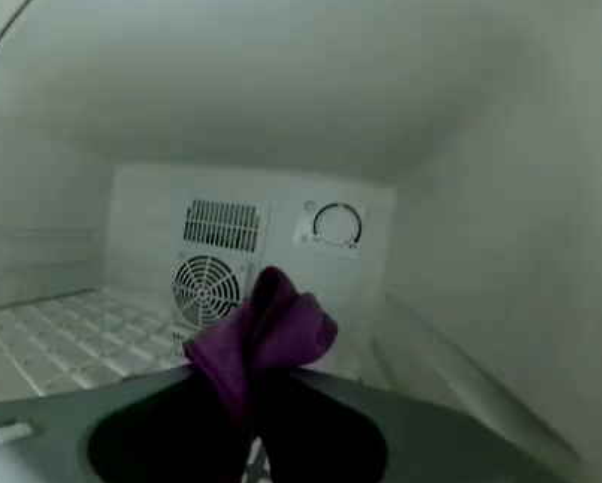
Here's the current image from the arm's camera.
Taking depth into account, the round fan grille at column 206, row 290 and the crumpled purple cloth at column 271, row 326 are 15.1 centimetres apart.
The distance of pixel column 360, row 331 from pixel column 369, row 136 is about 16.4 centimetres.
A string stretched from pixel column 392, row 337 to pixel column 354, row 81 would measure 15.8 centimetres.
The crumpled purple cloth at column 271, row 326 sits 9.5 centimetres from the camera.
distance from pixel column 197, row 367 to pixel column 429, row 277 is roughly 13.0 centimetres
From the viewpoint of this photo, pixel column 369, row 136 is 13.3 centimetres away.
